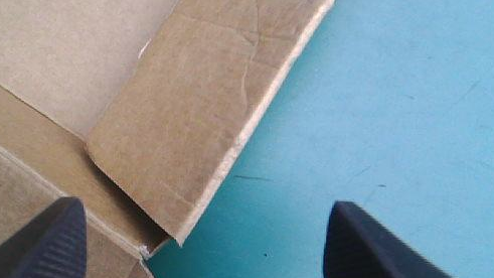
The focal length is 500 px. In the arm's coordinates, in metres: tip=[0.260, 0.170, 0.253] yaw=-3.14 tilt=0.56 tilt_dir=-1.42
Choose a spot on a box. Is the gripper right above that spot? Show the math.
Box: pixel (133, 21)
Going straight down, the gripper lands at: (227, 216)
Offset right in the image ≈ -0.060 m
Offset up in the image ≈ 0.118 m
Image right, in the arm's axes = (cos(yaw), sin(yaw)) = (cos(-3.14), sin(-3.14)) = (-1.000, -0.002)
Image up, in the arm's axes = (-sin(yaw), cos(yaw)) = (0.002, -1.000)
Move = offset right × image right + offset up × image up = -0.060 × (-1.000, -0.002) + 0.118 × (0.002, -1.000) = (0.060, -0.118) m
Goal = tip + move = (0.260, 0.170) + (0.060, -0.118) = (0.320, 0.052) m
Distance to move = √(0.060² + (-0.118)²) = 0.132 m
Lined up (within 0.02 m)? 0.132 ≥ 0.02, so no
